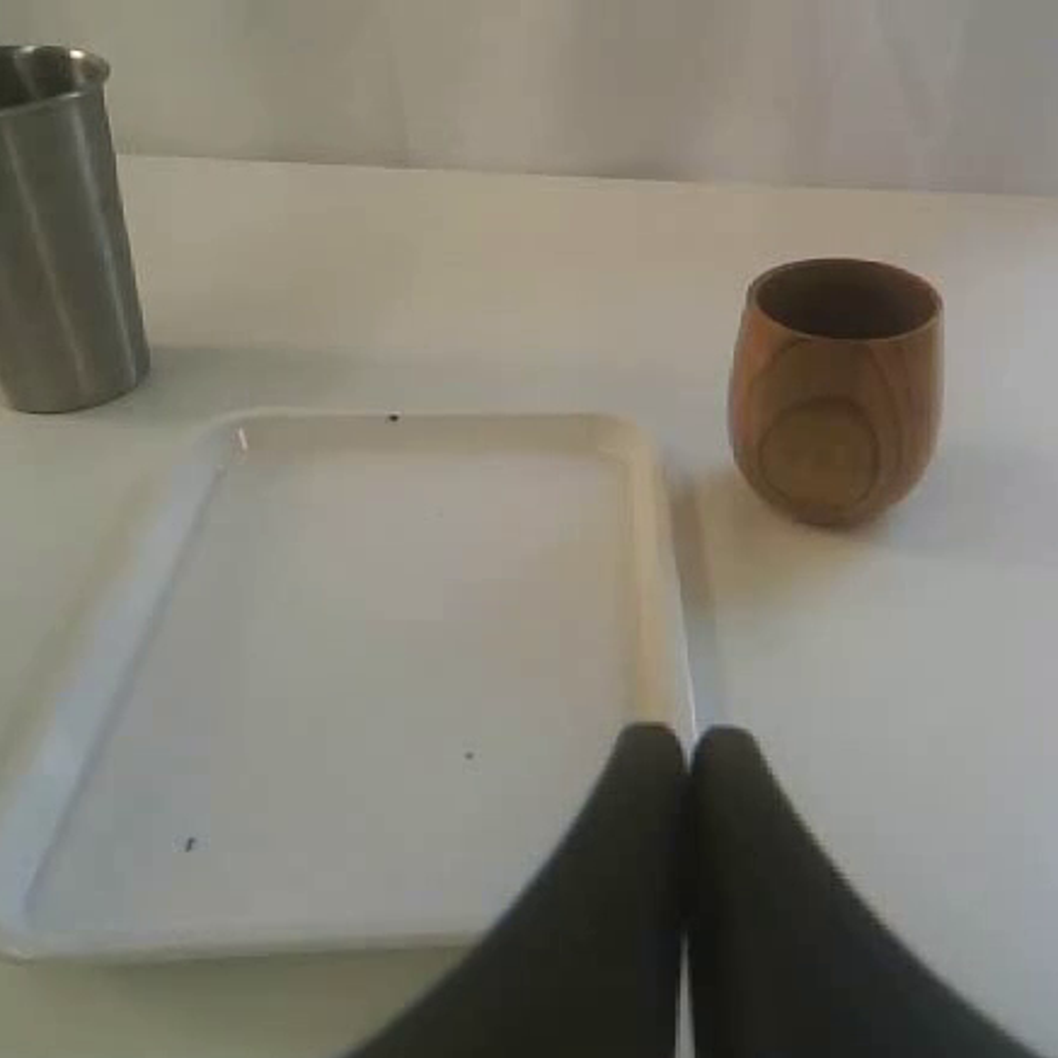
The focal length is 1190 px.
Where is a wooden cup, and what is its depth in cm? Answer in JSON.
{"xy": [843, 391], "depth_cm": 41.2}
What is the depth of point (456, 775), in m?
0.35
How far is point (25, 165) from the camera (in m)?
0.45
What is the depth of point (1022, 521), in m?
0.46
